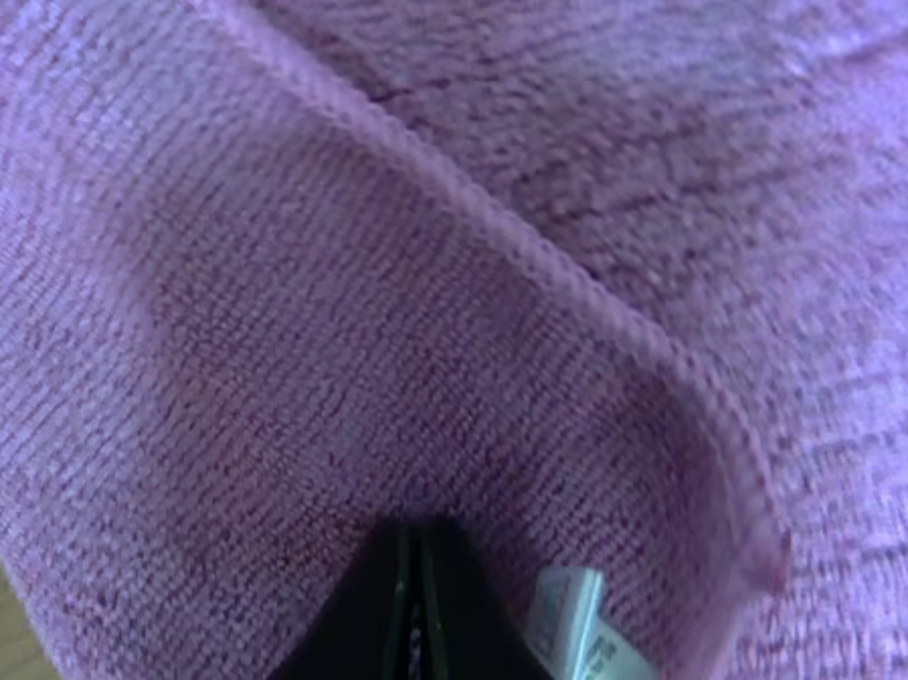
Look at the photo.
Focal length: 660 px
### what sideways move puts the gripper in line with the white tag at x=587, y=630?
2.5cm right, roughly.

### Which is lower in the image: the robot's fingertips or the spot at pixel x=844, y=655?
In the image, the spot at pixel x=844, y=655 appears lower than the robot's fingertips.

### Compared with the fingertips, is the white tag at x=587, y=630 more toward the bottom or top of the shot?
The white tag at x=587, y=630 is nearer the bottom of the shot than the fingertips.

